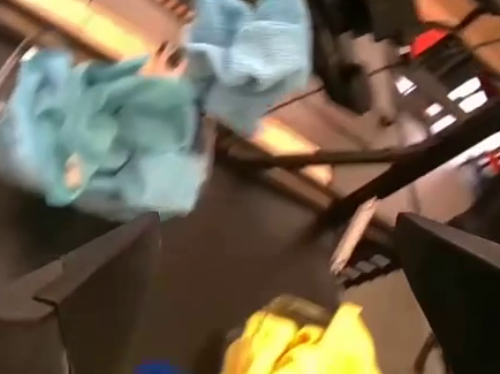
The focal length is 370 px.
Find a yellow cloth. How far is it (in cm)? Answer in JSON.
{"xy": [278, 349], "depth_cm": 43.5}
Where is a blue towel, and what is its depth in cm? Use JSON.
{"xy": [98, 119], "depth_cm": 39.9}
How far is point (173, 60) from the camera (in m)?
0.70
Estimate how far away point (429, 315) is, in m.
0.09
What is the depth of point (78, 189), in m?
0.36
